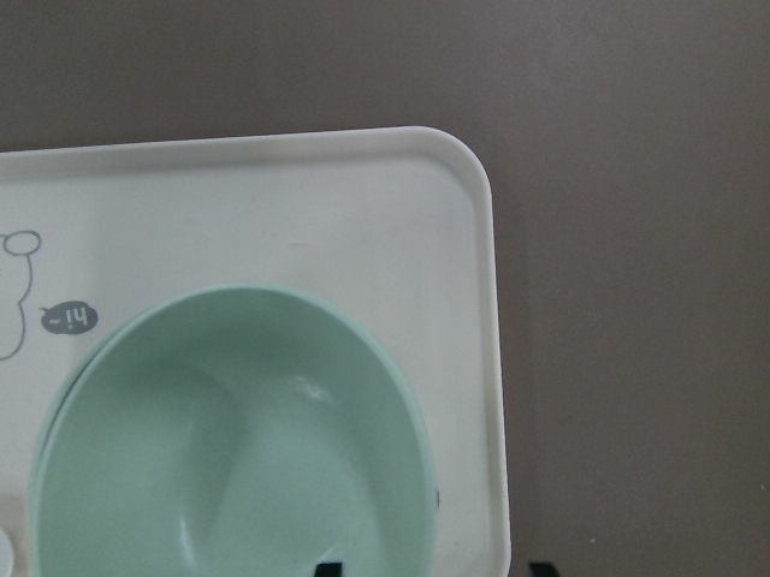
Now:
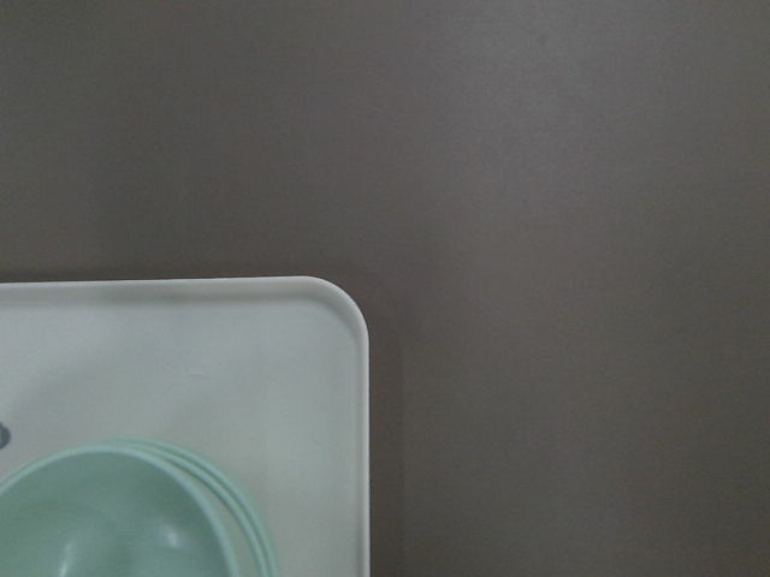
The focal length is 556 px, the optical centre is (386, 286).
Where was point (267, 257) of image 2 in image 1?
[368, 111]
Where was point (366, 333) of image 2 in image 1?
[488, 186]
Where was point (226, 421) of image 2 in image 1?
[332, 292]
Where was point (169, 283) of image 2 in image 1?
[260, 141]
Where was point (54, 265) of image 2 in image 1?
[129, 128]
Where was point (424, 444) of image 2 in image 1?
[554, 311]
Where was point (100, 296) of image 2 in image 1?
[183, 160]
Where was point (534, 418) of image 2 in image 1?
[680, 280]
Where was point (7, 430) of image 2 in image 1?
[93, 311]
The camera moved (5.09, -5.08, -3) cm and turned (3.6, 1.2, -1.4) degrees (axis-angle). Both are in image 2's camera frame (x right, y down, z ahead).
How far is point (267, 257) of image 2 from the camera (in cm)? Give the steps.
In image 1: (368, 111)
Lens distortion: small
With the camera's turn undone = (368, 111) rotated by (-3.6, -1.2, 1.4) degrees = (361, 148)
Parallax in y = 148 - 257 = -109 px
Pixels from centre = 148 - 286 = -138 px
Depth = (focal length · move down - pixels from centre · move ahead) / parallax = (556 · (-5.08) - (-138) · (-3)) / (-109) = (-2824.48 - 414) / (-109) = -3238.48 / (-109) = 29.7 cm
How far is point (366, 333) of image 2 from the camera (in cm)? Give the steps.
In image 1: (488, 186)
Lens distortion: small
With the camera's turn undone = (488, 186) rotated by (-3.6, -1.2, 1.4) degrees = (477, 224)
Parallax in x = 477 - 366 = 111 px
Pixels from centre = 477 - 386 = 91 px
Depth = (focal length · move right - pixels from centre · move ahead) / parallax = (556 · 5.09 - 91 · (-3)) / 111 = (2830.04 - (-273)) / 111 = 3103.04 / 111 = 28.0 cm
